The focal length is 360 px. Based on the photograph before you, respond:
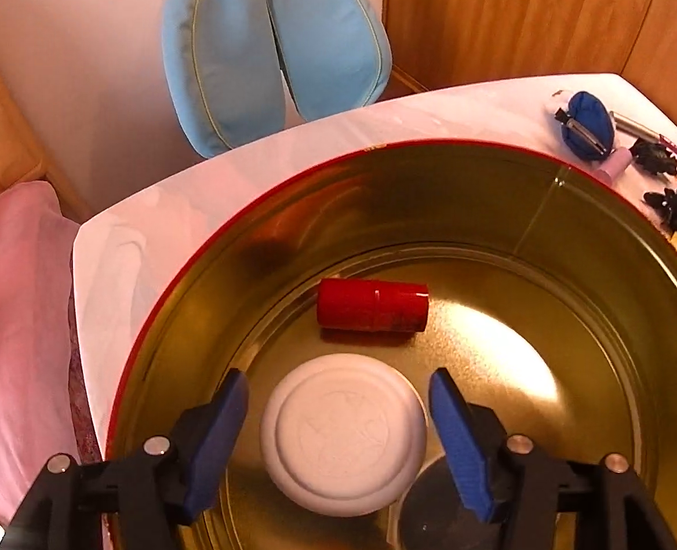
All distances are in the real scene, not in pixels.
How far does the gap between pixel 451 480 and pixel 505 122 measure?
0.299 m

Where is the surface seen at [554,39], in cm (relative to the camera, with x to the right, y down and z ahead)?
(42.1, -46.5, 48.5)

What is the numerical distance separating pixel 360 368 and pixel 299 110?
0.673 metres

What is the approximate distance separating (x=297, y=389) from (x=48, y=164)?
3.199ft

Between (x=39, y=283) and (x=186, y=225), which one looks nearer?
(x=186, y=225)

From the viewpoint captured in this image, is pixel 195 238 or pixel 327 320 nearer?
pixel 327 320

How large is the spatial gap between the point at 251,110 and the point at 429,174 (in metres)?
0.533

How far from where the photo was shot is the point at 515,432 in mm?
160

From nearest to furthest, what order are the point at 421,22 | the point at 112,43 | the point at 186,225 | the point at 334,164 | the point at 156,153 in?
the point at 334,164, the point at 186,225, the point at 112,43, the point at 421,22, the point at 156,153

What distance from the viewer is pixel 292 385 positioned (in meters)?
0.115

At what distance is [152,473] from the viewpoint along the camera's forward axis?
6.1 cm

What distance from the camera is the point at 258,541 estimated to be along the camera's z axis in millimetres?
131

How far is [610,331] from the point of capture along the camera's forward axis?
0.175 metres

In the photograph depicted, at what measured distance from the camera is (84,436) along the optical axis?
481mm

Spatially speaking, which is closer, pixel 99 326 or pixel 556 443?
pixel 556 443

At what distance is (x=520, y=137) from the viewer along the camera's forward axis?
0.901 ft

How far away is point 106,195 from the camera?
94.1 cm

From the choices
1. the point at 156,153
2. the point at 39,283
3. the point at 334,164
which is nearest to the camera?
the point at 334,164

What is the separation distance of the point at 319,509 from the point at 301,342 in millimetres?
97

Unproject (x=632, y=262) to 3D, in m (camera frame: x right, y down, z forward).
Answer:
(0.158, -0.008, 0.142)

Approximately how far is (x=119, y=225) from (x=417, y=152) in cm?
21.7

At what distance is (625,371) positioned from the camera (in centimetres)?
16.3

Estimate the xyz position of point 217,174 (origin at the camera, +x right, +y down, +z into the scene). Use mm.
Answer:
(-91, -77, 250)
